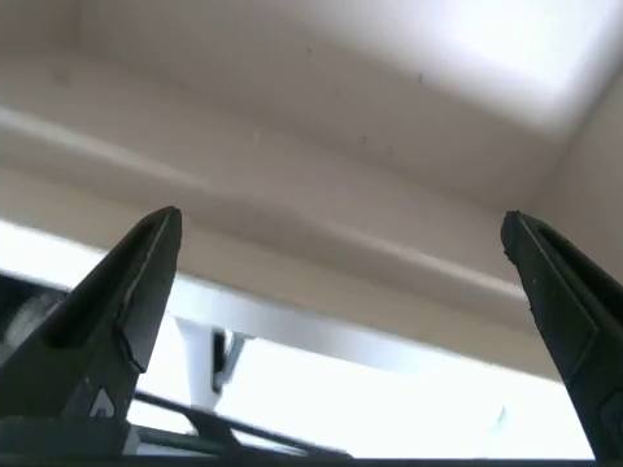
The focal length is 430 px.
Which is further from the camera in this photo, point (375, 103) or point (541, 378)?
point (375, 103)

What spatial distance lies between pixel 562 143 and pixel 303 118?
0.582 feet

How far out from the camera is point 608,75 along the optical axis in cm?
25.8

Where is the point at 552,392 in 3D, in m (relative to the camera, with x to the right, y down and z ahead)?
(0.094, 0.062, 0.164)

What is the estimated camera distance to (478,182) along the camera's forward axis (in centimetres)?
30.7

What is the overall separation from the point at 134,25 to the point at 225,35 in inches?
2.17

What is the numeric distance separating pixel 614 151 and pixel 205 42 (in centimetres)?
25.3

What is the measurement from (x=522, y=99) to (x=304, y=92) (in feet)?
0.468

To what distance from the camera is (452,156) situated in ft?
0.976

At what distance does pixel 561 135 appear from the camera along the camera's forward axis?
288 mm

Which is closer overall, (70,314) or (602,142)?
(70,314)

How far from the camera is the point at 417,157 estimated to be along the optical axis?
29.9 centimetres

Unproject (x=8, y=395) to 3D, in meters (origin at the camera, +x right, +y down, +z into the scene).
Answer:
(-0.047, 0.025, 0.066)

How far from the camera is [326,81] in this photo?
27.6 cm

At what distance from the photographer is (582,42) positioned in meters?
0.256

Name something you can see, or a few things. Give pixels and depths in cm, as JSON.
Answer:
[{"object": "drawer wall", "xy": [329, 78], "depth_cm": 27.5}]

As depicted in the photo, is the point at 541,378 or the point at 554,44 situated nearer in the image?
the point at 541,378

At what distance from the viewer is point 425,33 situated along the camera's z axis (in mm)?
260
